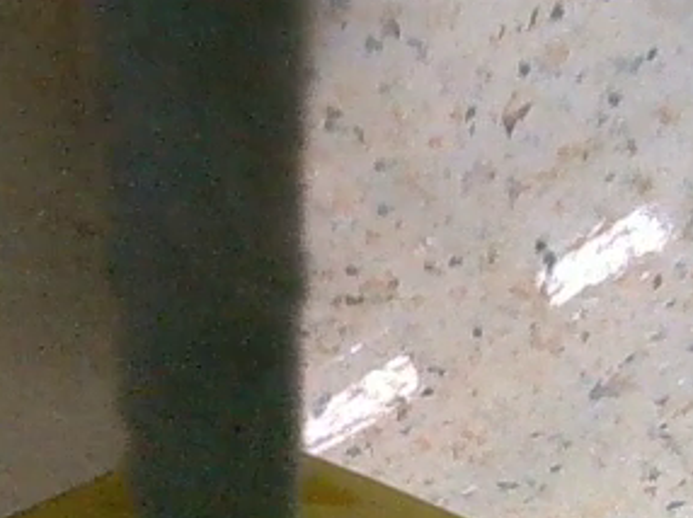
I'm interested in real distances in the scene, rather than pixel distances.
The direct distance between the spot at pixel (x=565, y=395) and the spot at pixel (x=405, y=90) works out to 5.8 centimetres.
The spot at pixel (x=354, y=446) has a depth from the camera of 16.3 centimetres.
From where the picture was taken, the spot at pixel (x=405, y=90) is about 13.9 centimetres away.
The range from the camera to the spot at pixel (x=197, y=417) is 15.9 centimetres.
